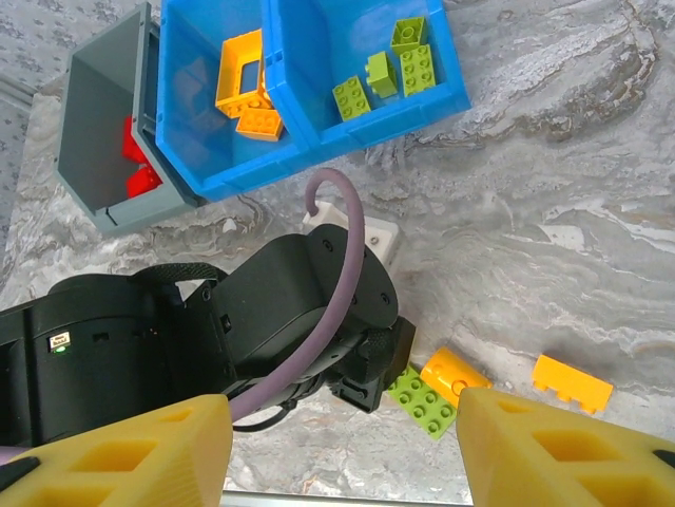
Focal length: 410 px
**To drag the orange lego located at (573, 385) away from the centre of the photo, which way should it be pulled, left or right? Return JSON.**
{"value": "right"}

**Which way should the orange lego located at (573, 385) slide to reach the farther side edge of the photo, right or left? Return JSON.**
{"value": "left"}

